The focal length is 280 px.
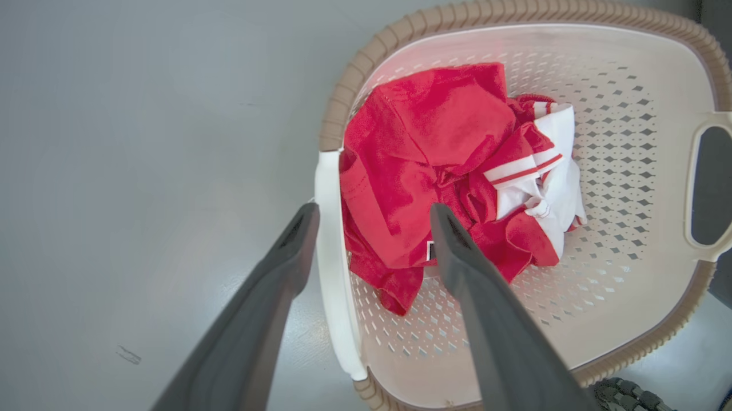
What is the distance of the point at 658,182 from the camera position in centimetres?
20.7

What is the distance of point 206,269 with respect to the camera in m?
0.25

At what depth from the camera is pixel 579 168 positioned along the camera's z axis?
0.803 feet

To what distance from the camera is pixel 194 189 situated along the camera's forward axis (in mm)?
233

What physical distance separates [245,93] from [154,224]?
0.13m

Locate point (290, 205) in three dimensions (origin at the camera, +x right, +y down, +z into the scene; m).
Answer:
(-0.068, 0.009, 0.255)

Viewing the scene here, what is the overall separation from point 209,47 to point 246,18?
3.8 centimetres

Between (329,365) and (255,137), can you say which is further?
(329,365)

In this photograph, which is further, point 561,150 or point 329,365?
point 329,365

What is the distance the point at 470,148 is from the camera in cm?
18.9

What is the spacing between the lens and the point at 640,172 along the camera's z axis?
216 mm

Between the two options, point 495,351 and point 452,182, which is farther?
point 452,182

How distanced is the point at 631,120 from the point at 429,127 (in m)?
0.17

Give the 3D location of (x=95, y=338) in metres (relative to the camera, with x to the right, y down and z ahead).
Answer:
(-0.238, 0.126, 0.231)

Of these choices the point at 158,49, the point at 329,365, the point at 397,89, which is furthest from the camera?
the point at 329,365

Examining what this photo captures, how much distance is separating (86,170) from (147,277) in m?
0.10

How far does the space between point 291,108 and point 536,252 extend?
9.80 inches

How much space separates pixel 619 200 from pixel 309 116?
27.7 centimetres

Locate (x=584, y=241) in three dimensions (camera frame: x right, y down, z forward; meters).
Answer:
(0.204, 0.042, 0.252)

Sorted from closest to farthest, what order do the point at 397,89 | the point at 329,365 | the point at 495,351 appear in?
the point at 495,351
the point at 397,89
the point at 329,365

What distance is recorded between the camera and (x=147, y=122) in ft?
0.71

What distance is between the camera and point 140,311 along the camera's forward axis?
0.24 metres

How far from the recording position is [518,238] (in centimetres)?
23.3
